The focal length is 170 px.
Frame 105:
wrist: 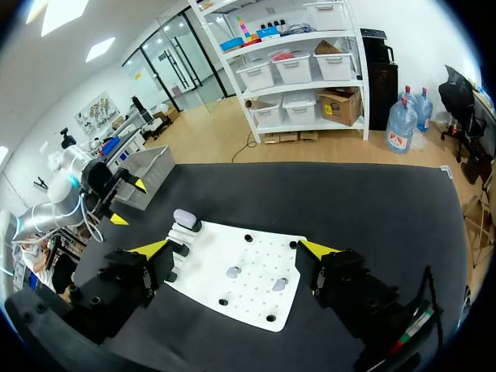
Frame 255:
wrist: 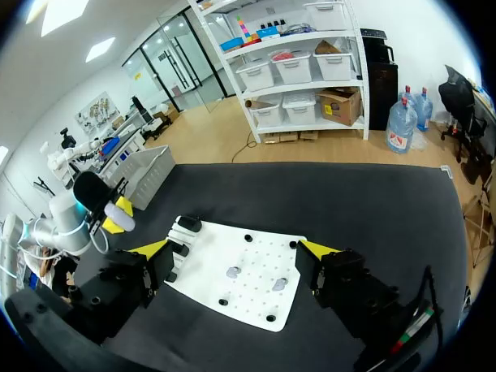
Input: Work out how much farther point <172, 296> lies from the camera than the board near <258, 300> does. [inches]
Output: 1.8 inches
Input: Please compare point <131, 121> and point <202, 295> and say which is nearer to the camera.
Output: point <202, 295>
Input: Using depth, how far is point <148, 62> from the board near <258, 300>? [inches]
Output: 189.4 inches
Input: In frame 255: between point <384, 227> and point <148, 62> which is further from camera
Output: point <148, 62>
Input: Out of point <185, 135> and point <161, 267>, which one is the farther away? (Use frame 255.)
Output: point <185, 135>
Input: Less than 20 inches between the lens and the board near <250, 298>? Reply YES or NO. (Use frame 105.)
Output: YES
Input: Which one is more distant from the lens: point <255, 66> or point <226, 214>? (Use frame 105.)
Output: point <255, 66>
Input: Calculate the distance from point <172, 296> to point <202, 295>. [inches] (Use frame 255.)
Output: 2.9 inches
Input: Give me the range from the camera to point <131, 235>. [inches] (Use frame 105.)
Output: 16.6 inches
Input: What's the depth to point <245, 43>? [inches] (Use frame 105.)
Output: 41.9 inches
